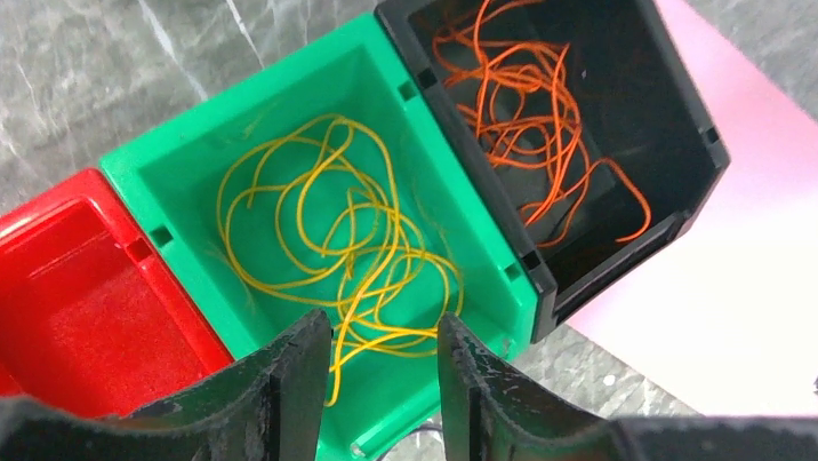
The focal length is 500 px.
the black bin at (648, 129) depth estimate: 10.2 inches
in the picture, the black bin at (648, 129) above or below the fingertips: Above
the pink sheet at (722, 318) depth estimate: 13.2 inches
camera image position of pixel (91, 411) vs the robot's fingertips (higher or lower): Lower
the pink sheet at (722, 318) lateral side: Right
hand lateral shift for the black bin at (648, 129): Right: 5.3 inches
